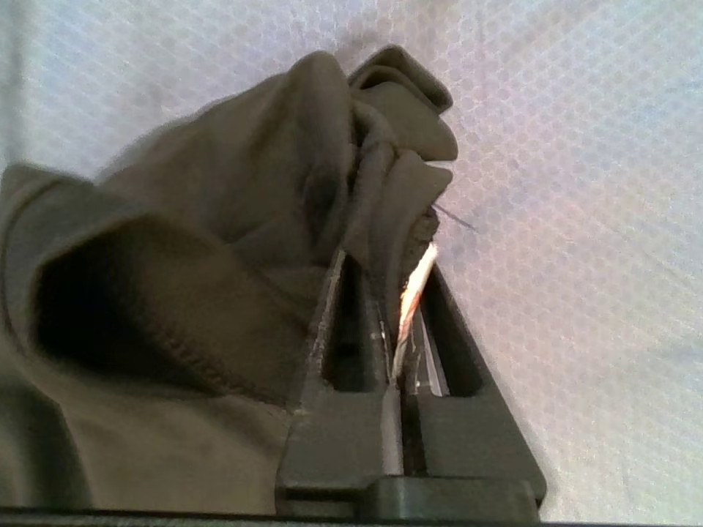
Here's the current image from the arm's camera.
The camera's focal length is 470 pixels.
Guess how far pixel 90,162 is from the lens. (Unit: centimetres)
22
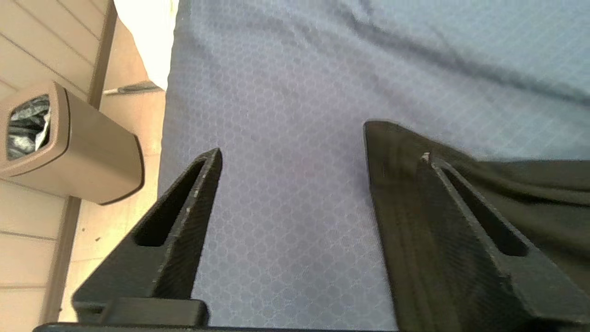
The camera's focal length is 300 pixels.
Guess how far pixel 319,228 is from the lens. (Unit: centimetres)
19
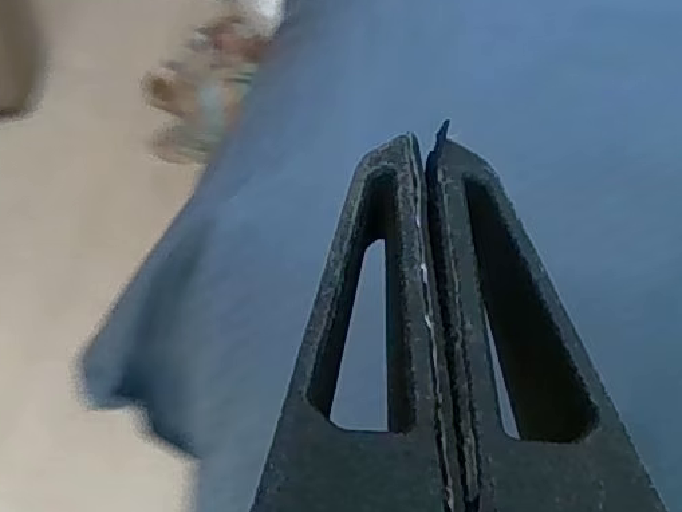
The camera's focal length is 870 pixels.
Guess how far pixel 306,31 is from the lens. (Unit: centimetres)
38
